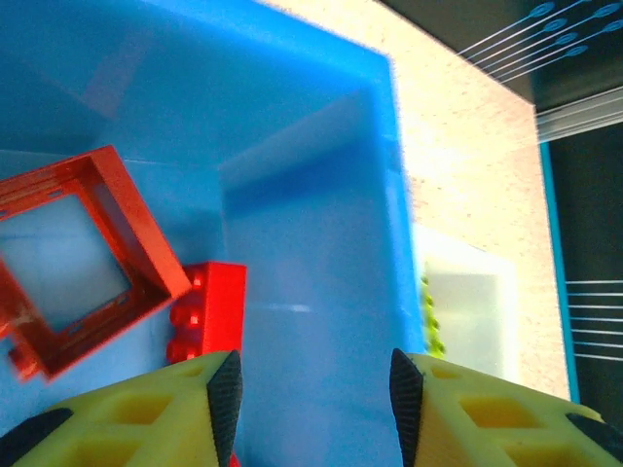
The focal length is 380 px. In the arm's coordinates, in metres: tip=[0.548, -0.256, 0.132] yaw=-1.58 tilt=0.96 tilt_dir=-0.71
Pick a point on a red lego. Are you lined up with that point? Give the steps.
Red lego: pixel (206, 316)
Where the gripper would land if lowered vertically: (155, 343)
Offset right in the image ~ 0.009 m
Offset up in the image ~ 0.013 m
Image right, in the arm's axes = (cos(yaw), sin(yaw)) = (cos(-1.58), sin(-1.58)) = (-0.009, -1.000)
Image up, in the arm's axes = (-sin(yaw), cos(yaw)) = (1.000, -0.009)
Move = offset right * image right + offset up * image up = 0.009 * (-0.009, -1.000) + 0.013 * (1.000, -0.009) = (0.013, -0.009) m
New position = tip + move = (0.548, -0.256) + (0.013, -0.009) = (0.561, -0.265) m
Distance to move = sqrt(0.013**2 + (-0.009)**2) = 0.016 m
Lined up (within 0.02 m)? 0.016 < 0.02, so yes
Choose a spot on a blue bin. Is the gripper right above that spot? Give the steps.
Blue bin: pixel (249, 121)
Where the gripper would land if lowered vertically: (155, 343)
Offset right in the image ~ 0.006 m
Offset up in the image ~ 0.088 m
Image right, in the arm's axes = (cos(yaw), sin(yaw)) = (cos(-1.58), sin(-1.58)) = (-0.009, -1.000)
Image up, in the arm's axes = (-sin(yaw), cos(yaw)) = (1.000, -0.009)
Move = offset right * image right + offset up * image up = 0.006 * (-0.009, -1.000) + 0.088 * (1.000, -0.009) = (0.088, -0.007) m
New position = tip + move = (0.548, -0.256) + (0.088, -0.007) = (0.636, -0.263) m
Distance to move = sqrt(0.088**2 + (-0.007)**2) = 0.088 m
Lined up (within 0.02 m)? 0.088 >= 0.02, so no
